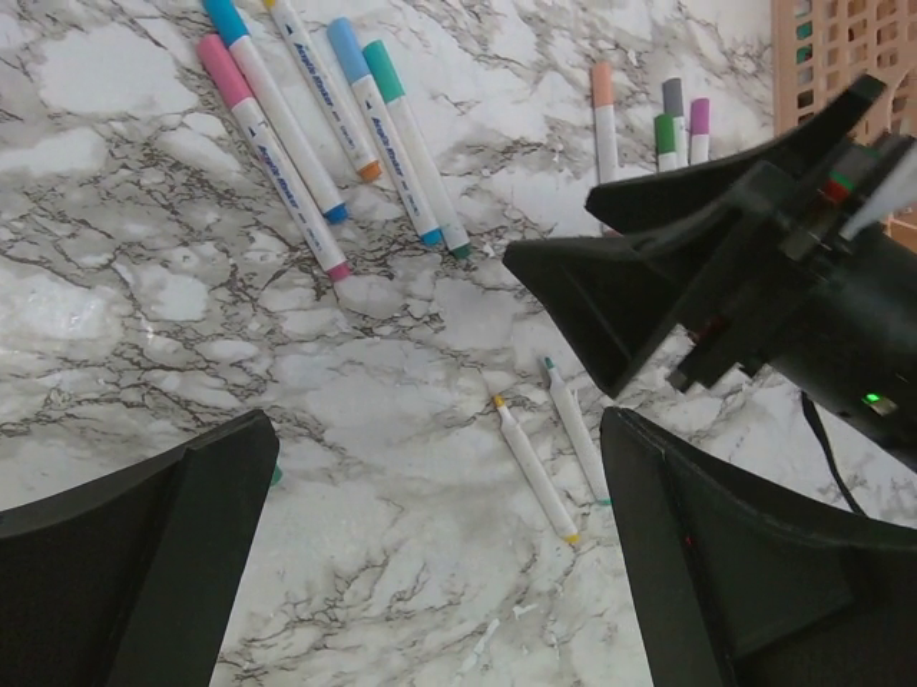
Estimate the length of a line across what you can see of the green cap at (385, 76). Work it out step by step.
True size ≈ 3.0 cm
Endpoints: (370, 42), (395, 97)
Size in pixels = √((395 - 370)² + (97 - 42)²) = 60 px
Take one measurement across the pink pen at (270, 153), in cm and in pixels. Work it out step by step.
True size ≈ 12.3 cm
Endpoints: (205, 39), (341, 277)
Size in pixels = √((341 - 205)² + (277 - 39)²) = 274 px
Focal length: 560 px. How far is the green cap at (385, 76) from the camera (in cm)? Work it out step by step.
Depth = focal length × true size / size in pixels = 560 × 3.0 / 60 = 28.0 cm
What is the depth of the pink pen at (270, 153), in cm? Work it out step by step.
Depth = focal length × true size / size in pixels = 560 × 12.3 / 274 = 25.1 cm
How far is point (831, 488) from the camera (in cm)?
55.6
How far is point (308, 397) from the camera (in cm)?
28.0
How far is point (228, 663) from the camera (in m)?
0.257
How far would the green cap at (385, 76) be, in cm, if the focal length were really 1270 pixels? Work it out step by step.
Depth = focal length × true size / size in pixels = 1270 × 3.0 / 60 = 63.5 cm
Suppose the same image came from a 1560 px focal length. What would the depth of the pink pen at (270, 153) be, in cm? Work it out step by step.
Depth = focal length × true size / size in pixels = 1560 × 12.3 / 274 = 70.0 cm
